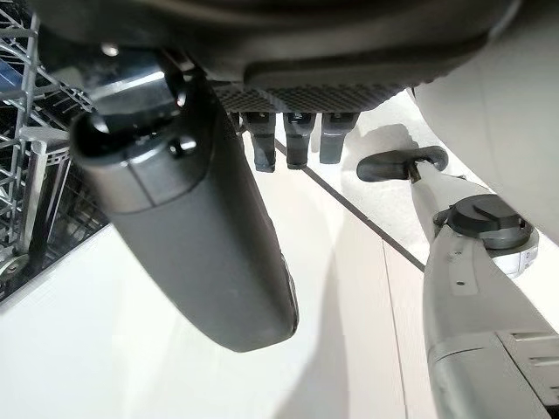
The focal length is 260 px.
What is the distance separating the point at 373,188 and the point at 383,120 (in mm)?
198

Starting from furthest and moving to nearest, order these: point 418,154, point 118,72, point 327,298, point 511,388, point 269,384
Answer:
point 418,154 > point 327,298 > point 269,384 > point 511,388 > point 118,72

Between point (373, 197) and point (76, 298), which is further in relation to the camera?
point (373, 197)

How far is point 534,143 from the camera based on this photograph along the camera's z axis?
0.10 metres

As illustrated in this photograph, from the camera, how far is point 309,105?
0.308 feet

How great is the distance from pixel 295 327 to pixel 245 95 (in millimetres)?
84

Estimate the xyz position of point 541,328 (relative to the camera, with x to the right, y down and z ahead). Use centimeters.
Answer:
(20.6, 8.8, 20.8)

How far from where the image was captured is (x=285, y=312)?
3.21 inches

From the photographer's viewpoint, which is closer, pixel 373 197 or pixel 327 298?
pixel 327 298

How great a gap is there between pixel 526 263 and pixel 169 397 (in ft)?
1.32

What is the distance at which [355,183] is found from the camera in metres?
0.80

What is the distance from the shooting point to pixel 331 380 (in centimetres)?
34.4

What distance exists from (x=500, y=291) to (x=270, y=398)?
247 mm

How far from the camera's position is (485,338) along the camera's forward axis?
215 mm

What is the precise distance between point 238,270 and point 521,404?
22.8cm

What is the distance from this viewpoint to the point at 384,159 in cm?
70.8

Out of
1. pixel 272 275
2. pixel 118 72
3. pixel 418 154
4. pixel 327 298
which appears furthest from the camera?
pixel 418 154

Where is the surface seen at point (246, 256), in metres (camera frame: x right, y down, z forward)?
(-0.008, 0.009, 0.061)

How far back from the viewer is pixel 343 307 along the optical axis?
468mm

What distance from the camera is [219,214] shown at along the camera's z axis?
0.174 feet

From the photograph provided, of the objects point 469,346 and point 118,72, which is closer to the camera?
point 118,72

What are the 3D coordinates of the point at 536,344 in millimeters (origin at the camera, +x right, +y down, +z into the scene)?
(194, 96, 199)

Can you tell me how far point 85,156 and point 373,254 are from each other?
68.3 centimetres
